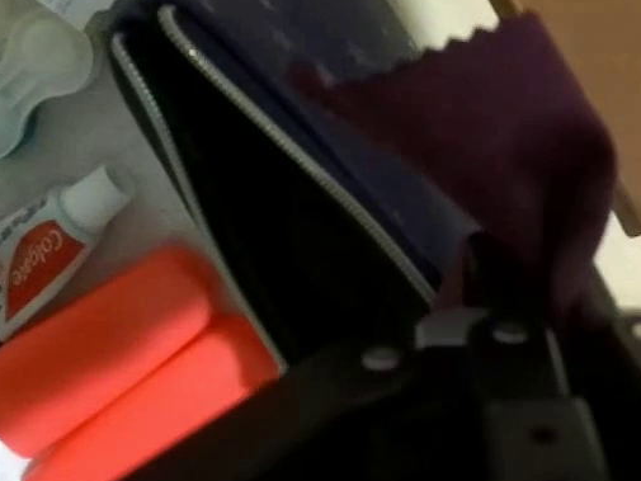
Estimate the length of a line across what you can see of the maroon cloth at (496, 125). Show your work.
True span: about 2.9 cm
Endpoints: (440, 188), (559, 57)
Span in pixels = sqrt((559 - 440)^2 + (188 - 57)^2) = 177 px
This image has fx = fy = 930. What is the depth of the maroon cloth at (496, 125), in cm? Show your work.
Depth = focal length * true span / span in pixels = 930 * 2.9 / 177 = 15.2 cm
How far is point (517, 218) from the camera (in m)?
0.15
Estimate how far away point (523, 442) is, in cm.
9.7
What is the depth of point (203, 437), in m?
0.11
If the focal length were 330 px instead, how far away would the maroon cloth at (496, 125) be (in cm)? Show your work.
Depth = focal length * true span / span in pixels = 330 * 2.9 / 177 = 5.4 cm
